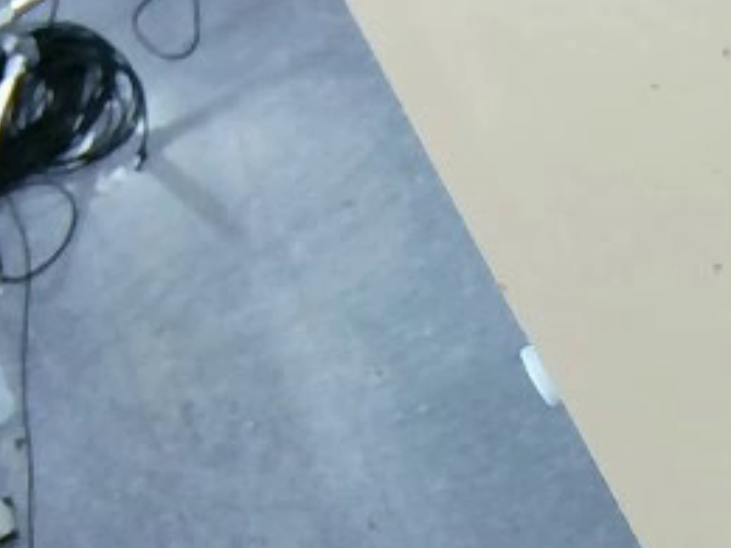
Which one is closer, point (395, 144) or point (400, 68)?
point (400, 68)

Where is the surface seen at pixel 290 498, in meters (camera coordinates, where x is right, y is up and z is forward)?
(-0.106, -0.304, 1.368)

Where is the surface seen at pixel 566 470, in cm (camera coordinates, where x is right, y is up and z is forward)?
(24.6, -24.5, 123.2)

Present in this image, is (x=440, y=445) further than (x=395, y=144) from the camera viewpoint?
No

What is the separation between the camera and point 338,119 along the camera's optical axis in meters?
1.568

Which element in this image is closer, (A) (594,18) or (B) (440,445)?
(A) (594,18)

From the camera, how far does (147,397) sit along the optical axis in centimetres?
152.4

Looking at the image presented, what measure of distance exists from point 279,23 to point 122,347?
23.32 inches

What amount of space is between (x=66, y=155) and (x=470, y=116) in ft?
4.836

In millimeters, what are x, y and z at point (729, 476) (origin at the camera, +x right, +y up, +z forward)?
(126, -71, 335)

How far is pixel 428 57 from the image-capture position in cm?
44.8

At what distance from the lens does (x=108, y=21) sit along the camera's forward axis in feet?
6.161

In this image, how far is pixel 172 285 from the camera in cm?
158.0

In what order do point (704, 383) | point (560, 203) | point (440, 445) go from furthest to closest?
point (440, 445) → point (560, 203) → point (704, 383)

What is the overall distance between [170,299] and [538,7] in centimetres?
120.7

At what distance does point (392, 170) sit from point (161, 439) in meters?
0.523

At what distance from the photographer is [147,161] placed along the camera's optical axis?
1696 mm

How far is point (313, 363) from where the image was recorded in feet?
4.689

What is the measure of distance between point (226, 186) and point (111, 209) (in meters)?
0.230

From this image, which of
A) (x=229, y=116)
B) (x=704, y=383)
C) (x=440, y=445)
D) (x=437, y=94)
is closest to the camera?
(x=704, y=383)

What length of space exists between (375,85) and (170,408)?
1.902 ft

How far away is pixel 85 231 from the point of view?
5.569 feet

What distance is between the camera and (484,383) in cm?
131.6
